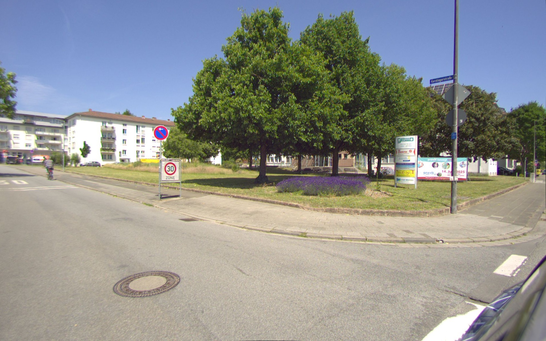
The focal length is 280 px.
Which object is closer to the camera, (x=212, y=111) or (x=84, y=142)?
(x=212, y=111)

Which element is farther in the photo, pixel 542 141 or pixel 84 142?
pixel 84 142

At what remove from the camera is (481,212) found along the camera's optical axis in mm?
9497

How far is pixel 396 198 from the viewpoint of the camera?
10.3 m

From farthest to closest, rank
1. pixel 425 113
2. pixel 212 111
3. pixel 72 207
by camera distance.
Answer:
pixel 425 113
pixel 212 111
pixel 72 207

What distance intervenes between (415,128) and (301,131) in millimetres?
13024

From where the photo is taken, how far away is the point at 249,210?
8977 mm

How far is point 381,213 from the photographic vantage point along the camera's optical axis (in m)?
8.35

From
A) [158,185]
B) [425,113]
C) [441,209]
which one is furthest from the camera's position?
[425,113]

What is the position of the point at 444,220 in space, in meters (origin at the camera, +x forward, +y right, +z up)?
(7.96, 4.94, -1.44)

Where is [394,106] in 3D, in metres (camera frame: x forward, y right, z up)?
(21.83, 9.70, 4.49)

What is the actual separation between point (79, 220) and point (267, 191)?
729cm

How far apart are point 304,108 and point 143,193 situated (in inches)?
369

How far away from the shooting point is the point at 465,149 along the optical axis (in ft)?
89.7

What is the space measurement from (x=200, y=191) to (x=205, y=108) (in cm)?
434

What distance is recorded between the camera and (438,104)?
2695 cm

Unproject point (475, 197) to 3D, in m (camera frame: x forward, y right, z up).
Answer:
(11.81, 8.64, -1.21)

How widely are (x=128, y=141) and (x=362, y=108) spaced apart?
248 feet

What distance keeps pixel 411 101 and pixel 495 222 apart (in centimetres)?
1798

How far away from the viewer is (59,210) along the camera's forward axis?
8.75 metres

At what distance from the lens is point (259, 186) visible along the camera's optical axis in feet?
49.6

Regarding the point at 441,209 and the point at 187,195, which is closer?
the point at 441,209

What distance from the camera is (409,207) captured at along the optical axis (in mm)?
8580
